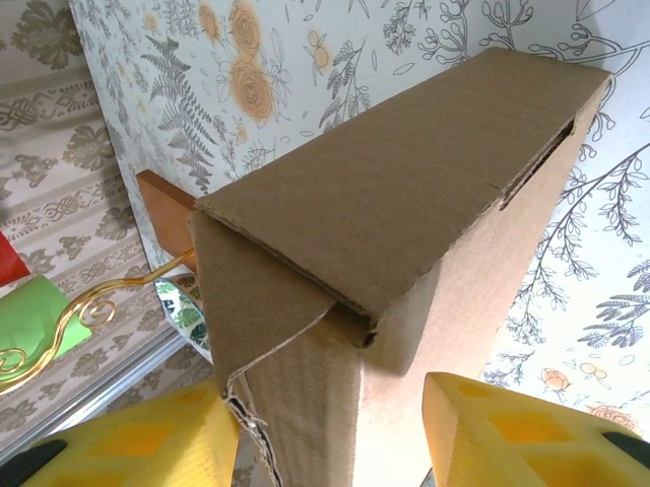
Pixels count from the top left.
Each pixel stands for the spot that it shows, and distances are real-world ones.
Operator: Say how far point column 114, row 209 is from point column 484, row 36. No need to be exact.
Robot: approx. 23 inches
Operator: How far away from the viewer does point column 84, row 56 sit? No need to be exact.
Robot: approx. 18 inches
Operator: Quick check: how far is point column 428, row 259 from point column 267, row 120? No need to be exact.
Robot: approx. 10 inches
